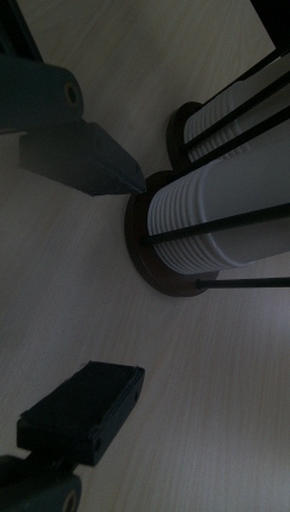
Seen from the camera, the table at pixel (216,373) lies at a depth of 0.24 meters.
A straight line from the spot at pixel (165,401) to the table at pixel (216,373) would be 0.06 meters long.
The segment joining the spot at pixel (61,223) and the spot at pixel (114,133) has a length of 0.09 meters.
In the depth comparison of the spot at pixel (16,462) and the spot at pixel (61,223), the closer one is the spot at pixel (16,462).
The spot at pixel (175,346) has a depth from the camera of 0.21 meters.
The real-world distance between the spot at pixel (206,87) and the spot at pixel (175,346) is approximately 0.29 meters.
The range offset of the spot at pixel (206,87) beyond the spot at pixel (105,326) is 0.13 meters.
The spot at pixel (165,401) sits 0.20 meters from the camera.
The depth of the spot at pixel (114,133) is 0.21 meters.
